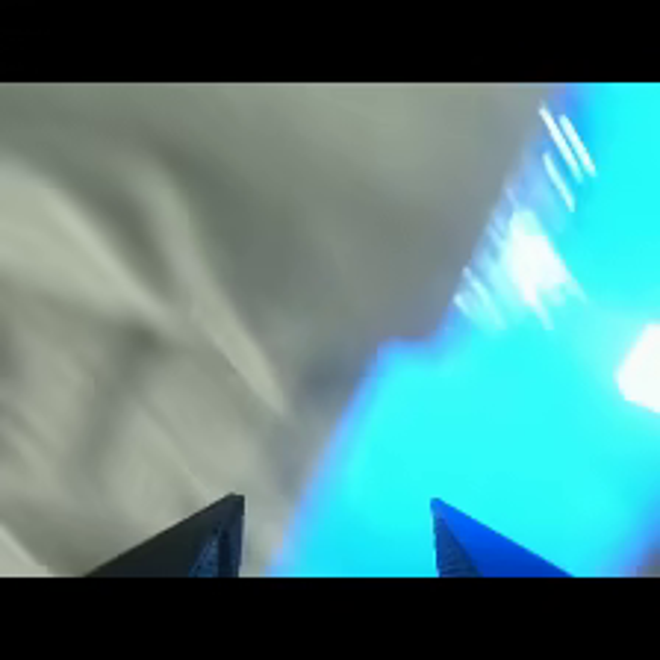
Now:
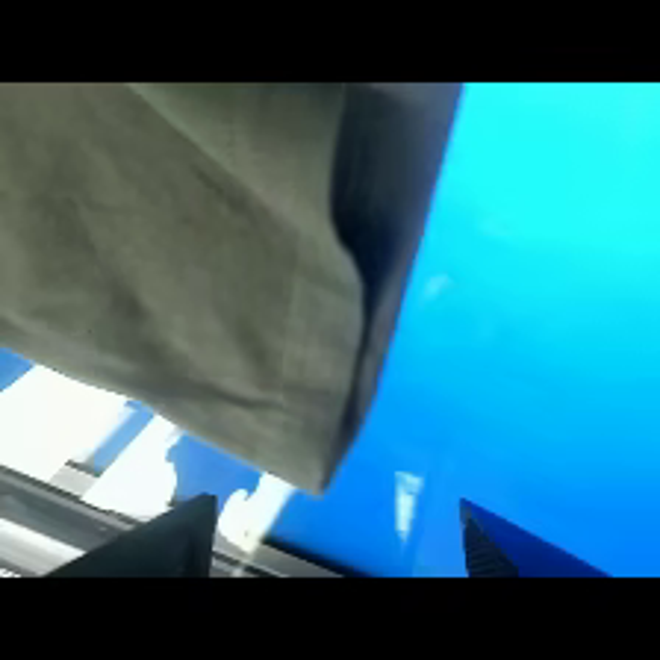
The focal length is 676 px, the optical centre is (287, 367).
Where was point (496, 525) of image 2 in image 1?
on the gripper
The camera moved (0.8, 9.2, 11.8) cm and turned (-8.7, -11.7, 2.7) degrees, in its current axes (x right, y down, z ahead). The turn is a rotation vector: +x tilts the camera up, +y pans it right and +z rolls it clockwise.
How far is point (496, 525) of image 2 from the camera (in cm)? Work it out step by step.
Match in image 1: it moves with the camera, so can't triangulate
Depth ≈ 14.2 cm
